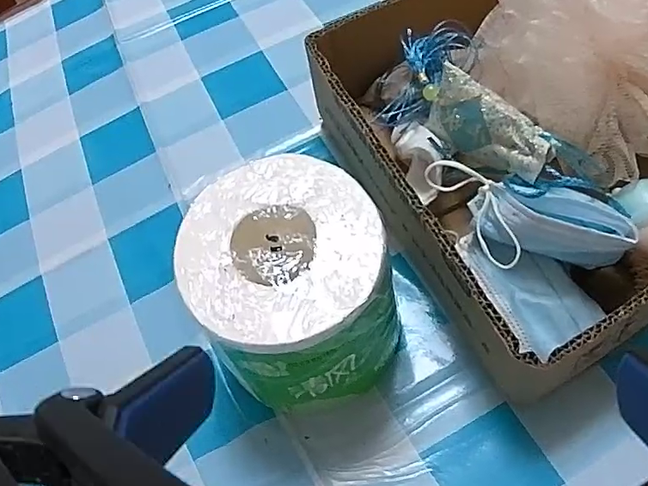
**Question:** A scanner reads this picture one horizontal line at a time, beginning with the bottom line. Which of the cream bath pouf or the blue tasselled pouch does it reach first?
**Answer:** the blue tasselled pouch

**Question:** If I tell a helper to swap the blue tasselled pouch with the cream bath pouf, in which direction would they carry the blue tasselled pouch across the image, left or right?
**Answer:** right

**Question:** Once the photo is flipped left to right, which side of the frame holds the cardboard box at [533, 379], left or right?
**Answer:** left

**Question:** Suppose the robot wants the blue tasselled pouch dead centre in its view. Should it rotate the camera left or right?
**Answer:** right

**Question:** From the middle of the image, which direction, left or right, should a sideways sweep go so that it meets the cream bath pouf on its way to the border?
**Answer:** right

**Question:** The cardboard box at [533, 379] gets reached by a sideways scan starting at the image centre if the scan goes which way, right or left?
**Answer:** right

